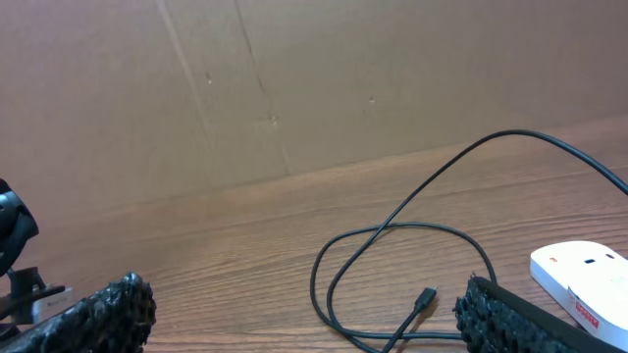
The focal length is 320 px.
Please report the distance between the lens and pixel (400, 75). [cm] Format: JSON
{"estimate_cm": 56.1}
Work out how far pixel (188, 299) is from the camera's viewpoint. [cm] Format: JSON
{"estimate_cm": 39.8}
From the camera, how far is pixel (570, 200) in cm? Format: JSON
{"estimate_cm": 37.2}
Which one is more distant from the lens: pixel (540, 214) or pixel (546, 293)? Format: JSON
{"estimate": "pixel (540, 214)"}
Give the depth of pixel (100, 136) relative to the camera. [cm] Format: JSON
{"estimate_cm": 69.8}
Pixel (412, 313) is how far from the camera in cm? Format: JSON
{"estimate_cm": 28.3}
